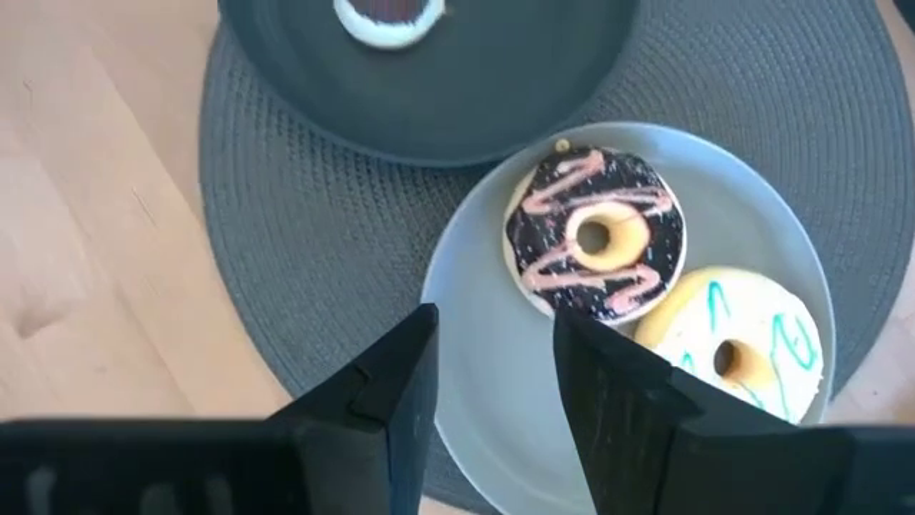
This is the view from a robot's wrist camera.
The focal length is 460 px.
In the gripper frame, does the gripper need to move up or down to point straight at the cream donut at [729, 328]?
Down
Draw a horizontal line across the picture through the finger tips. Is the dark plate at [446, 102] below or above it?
Above
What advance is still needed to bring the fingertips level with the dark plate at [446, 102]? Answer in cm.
14 cm
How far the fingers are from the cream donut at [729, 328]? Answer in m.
0.14 m
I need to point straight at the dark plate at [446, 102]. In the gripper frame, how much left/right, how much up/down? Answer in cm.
Left by 2 cm, up by 5 cm
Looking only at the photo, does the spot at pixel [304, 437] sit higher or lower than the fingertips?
Lower
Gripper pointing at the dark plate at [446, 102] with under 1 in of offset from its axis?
No
